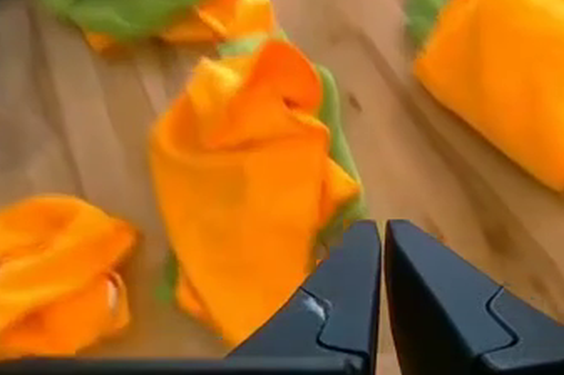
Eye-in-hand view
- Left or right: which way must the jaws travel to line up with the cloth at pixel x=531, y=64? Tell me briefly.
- Right, I think.
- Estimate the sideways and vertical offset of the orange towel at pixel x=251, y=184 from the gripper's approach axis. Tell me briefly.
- Move 7.9 centimeters left and 11.3 centimeters down.
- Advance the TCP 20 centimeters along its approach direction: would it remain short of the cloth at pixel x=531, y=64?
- yes
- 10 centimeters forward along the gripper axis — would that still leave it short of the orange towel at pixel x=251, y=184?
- yes
